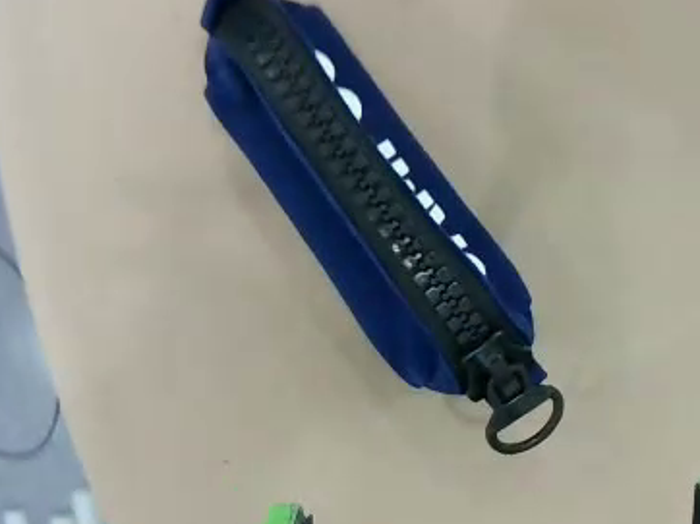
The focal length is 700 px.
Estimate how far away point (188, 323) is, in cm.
36.1
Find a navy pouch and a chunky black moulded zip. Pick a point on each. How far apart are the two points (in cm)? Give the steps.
Navy pouch: at (436, 294), depth ~ 27.4 cm
Chunky black moulded zip: at (490, 360), depth ~ 28.4 cm
Gap in the image plane ~ 3.5 cm
Depth gap = 28.4 - 27.4 = 1.0 cm
Distance = sqrt(gap in the image plane**2 + depth gap**2) = sqrt(3.5**2 + 1.0**2) = 3.6 cm
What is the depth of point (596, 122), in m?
0.367
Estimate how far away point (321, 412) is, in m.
0.371
